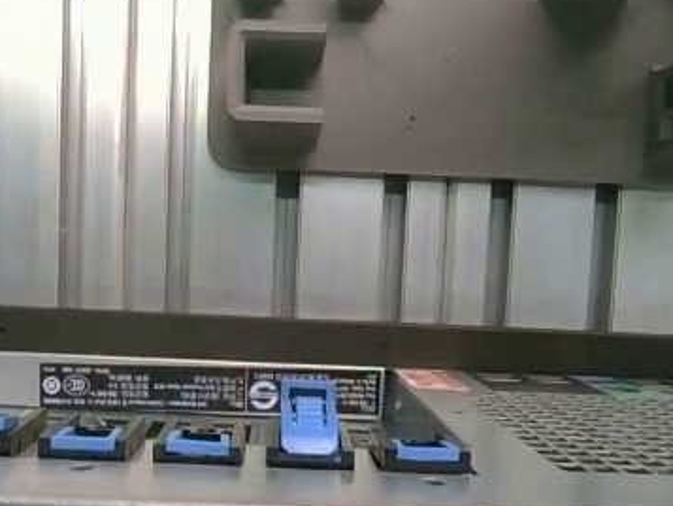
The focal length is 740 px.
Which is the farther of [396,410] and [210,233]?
[210,233]

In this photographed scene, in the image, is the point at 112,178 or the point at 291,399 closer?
the point at 291,399

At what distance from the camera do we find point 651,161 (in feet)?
0.92

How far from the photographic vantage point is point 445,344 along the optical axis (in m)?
0.26

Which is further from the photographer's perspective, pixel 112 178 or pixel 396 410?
pixel 112 178

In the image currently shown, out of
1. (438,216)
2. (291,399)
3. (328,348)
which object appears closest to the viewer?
(291,399)

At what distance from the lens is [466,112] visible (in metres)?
0.28

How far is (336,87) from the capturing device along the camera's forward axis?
0.27 metres

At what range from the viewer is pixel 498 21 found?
27.8cm

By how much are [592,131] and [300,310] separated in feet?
0.41

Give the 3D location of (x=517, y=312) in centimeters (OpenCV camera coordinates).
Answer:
(6.8, 2.3, 28.2)

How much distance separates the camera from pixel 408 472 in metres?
0.13

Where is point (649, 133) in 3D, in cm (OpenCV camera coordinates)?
(11.3, -4.3, 28.0)

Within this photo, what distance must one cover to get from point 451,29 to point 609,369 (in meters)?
0.13

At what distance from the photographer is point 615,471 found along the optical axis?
0.14 m

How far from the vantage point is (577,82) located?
0.918ft

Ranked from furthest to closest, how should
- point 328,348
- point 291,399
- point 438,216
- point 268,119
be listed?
point 438,216 > point 328,348 > point 268,119 > point 291,399

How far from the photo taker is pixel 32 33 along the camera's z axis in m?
0.27

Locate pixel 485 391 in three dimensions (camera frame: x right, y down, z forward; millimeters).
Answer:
(44, 42, 222)

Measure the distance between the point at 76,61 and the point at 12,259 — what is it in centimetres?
7.5

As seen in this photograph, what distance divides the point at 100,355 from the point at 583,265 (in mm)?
180

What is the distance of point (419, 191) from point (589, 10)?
0.09 meters

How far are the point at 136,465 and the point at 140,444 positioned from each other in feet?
0.04
